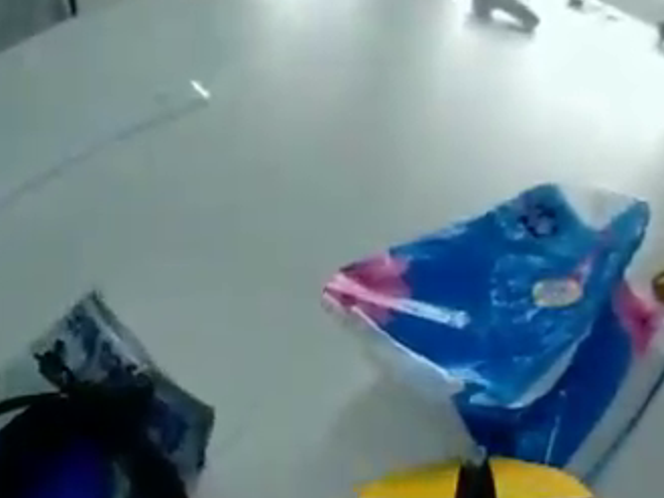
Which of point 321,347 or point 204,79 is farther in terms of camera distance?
point 204,79

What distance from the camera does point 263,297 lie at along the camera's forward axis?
0.22 m

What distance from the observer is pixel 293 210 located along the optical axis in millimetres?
263

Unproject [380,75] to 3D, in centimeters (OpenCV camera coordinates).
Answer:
(4.1, -17.7, 41.2)

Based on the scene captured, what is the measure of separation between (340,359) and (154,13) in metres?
0.67

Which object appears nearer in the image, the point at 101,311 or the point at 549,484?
the point at 549,484

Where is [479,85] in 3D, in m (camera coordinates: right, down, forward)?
(0.148, -0.178, 0.416)

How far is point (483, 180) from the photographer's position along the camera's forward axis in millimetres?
294

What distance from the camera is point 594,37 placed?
71.0 cm

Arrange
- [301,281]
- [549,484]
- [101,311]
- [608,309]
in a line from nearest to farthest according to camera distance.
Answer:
[549,484] → [608,309] → [101,311] → [301,281]

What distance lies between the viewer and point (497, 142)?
1.097ft

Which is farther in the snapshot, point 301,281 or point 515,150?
point 515,150

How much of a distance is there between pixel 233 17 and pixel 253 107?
298 millimetres

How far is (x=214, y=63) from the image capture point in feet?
1.39

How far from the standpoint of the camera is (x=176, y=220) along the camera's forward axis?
0.838ft

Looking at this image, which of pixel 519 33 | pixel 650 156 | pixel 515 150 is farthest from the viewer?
pixel 519 33

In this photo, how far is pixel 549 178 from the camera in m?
0.30

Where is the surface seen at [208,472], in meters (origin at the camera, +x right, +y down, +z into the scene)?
(-0.057, 0.088, 0.155)

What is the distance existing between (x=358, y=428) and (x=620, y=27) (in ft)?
4.26

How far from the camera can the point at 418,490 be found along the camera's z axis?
0.08m

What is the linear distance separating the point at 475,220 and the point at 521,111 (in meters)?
0.27

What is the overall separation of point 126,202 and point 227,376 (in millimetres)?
151
